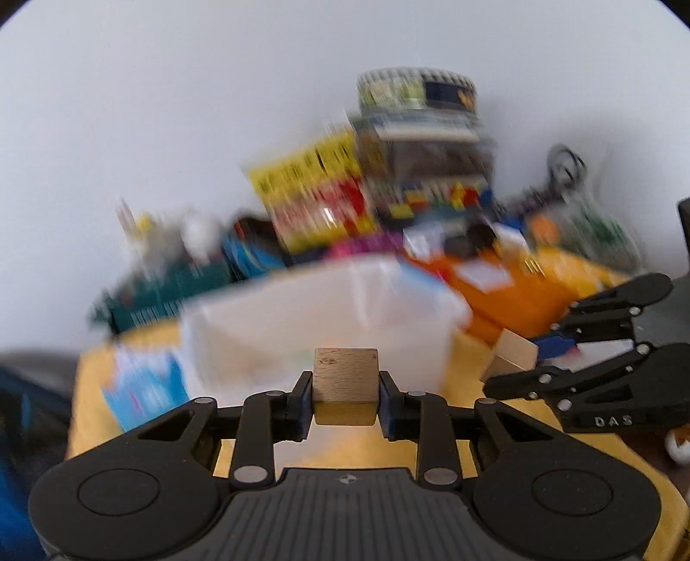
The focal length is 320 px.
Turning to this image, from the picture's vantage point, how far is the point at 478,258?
53.4 centimetres

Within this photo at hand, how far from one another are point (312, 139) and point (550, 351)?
0.686 metres

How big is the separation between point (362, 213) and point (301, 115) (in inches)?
11.39

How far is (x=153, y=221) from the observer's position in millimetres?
546

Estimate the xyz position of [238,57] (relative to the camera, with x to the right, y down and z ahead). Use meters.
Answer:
(-0.240, -0.563, 0.532)

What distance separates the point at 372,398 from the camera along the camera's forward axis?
126 millimetres

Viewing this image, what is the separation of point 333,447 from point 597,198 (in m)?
0.602

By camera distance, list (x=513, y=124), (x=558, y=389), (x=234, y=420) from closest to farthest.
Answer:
(x=234, y=420), (x=558, y=389), (x=513, y=124)

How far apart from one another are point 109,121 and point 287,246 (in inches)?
20.76

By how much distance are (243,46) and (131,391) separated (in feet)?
2.368

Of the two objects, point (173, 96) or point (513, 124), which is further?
point (513, 124)

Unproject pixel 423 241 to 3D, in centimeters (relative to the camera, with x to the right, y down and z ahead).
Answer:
(13.7, -11.5, 54.5)

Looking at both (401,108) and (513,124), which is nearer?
(401,108)

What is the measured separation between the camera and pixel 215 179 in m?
0.662

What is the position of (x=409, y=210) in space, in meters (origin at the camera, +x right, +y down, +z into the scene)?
(0.133, -0.201, 0.641)

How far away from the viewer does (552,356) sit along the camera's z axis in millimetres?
190

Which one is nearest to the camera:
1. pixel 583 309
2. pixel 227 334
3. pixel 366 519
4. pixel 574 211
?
pixel 366 519

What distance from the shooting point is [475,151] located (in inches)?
25.10

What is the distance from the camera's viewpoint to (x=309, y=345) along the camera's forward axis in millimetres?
436

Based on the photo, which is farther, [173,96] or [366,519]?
[173,96]

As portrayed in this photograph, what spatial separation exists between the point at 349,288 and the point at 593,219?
433 millimetres

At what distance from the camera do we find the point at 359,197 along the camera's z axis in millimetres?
645

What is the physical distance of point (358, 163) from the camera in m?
0.663
